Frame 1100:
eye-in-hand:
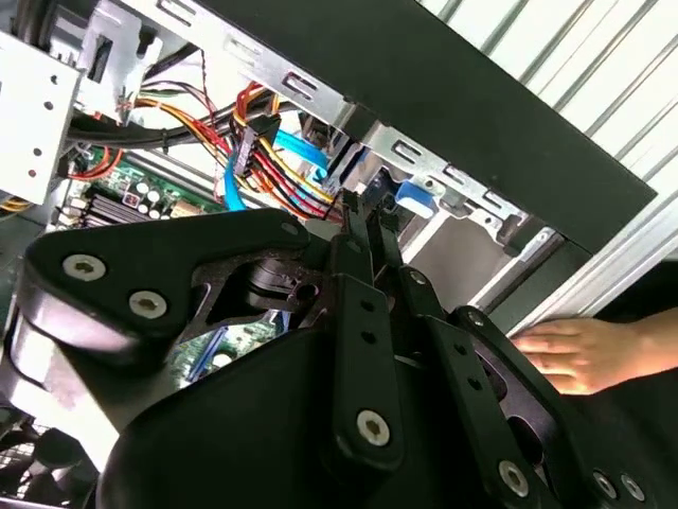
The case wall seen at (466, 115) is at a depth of 5.9 inches.
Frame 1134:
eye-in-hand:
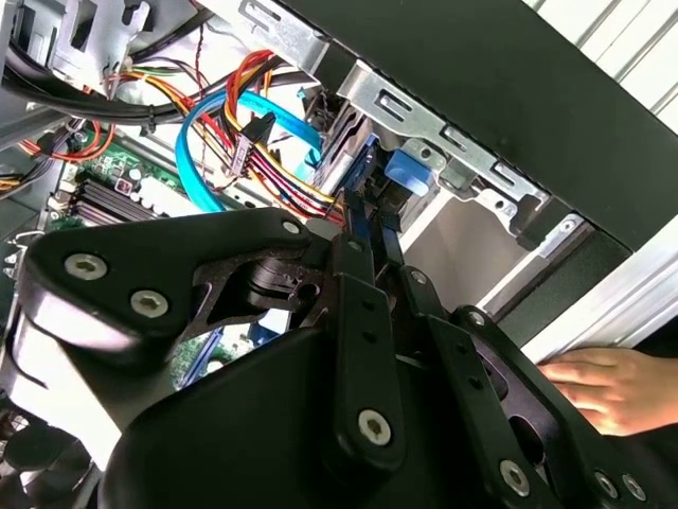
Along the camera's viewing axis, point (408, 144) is 5.8 inches out.
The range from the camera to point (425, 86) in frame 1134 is 4.9 inches.
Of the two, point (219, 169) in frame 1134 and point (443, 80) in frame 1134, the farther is point (219, 169) in frame 1134.
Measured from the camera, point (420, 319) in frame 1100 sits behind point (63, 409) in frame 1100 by 1.3 inches.
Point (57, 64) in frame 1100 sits 5.5 inches from the camera.
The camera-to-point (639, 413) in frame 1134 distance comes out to 14.6 inches.
